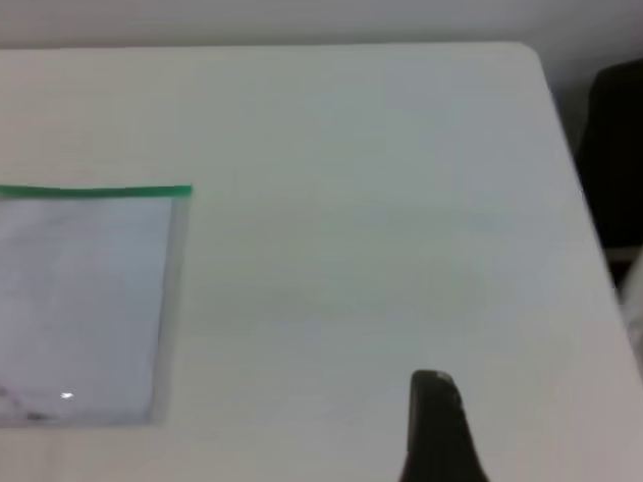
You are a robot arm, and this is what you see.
Please report the distance between the lens and the surface at <52, 310>. Report lengths in millimetres. Answer: approximately 554 millimetres
What depth does the camera see the surface at <151, 256> at, in millimetres? Answer: approximately 584 millimetres
Depth to the surface at <478, 270>, please. Report lengths in millimetres. Answer: approximately 576 millimetres
Which one's further back, the surface at <179, 42> or the surface at <198, 329>? Answer: the surface at <179, 42>
